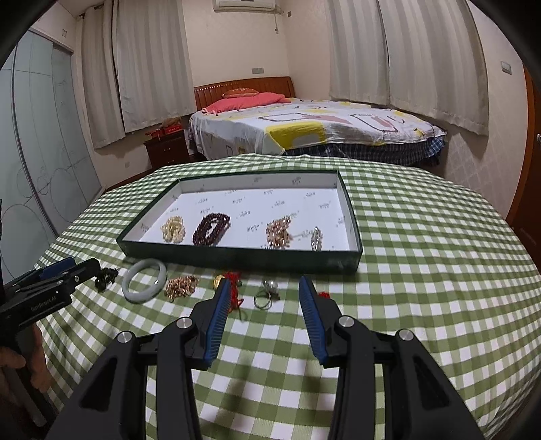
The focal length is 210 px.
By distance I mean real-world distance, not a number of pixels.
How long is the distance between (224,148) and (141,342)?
109.8 centimetres

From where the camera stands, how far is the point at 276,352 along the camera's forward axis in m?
0.15

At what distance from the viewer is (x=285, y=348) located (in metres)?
0.15

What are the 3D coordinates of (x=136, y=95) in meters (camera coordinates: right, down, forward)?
(-1.435, -1.536, 1.627)

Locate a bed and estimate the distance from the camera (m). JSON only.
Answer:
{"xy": [304, 129], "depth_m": 0.621}

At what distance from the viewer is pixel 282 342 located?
15.9 cm

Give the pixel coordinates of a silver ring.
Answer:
[267,294]

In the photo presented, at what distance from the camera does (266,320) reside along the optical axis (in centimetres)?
17.9

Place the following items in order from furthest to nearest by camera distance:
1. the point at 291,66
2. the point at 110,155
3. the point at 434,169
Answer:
the point at 291,66
the point at 110,155
the point at 434,169

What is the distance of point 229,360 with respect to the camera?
149 mm

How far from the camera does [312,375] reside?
0.430ft

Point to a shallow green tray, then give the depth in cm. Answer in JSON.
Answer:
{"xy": [237, 259], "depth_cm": 22.1}

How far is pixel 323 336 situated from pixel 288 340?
0.10m

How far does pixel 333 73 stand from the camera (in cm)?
160.3

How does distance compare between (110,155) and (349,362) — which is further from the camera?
(110,155)

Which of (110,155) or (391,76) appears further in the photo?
(110,155)

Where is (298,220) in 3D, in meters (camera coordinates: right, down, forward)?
(0.050, -0.017, 0.294)

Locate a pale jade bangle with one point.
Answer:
[144, 279]

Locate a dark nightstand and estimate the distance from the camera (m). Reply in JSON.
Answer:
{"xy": [166, 149], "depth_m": 1.934}

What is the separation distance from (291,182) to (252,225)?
0.13 meters

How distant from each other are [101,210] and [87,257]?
241mm

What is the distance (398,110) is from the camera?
1.24 metres
